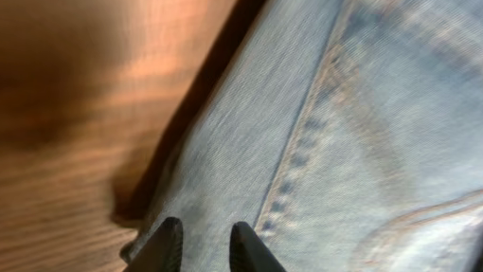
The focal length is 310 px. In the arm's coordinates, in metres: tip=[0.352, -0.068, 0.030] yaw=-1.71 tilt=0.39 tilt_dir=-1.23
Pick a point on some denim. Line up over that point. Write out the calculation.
Denim: pixel (359, 97)
Going straight down, the gripper lands at: (173, 179)
Gap right in the picture ≈ 0.100 m
Gap up in the picture ≈ 0.029 m
Picture right, in the arm's axes = (cos(yaw), sin(yaw)) = (cos(-1.71), sin(-1.71)) = (-0.139, -0.990)
Picture up, in the arm's axes = (-sin(yaw), cos(yaw)) = (0.990, -0.139)
Move = gap right · picture right + gap up · picture up = 0.100 · (-0.139, -0.990) + 0.029 · (0.990, -0.139) = (0.015, -0.103) m
Target = tip + move = (0.352, -0.068) + (0.015, -0.103) = (0.367, -0.171) m
Length of the move = √(0.015² + (-0.103)²) = 0.104 m
Already lined up (within 0.02 m)? 0.104 ≥ 0.02, so no
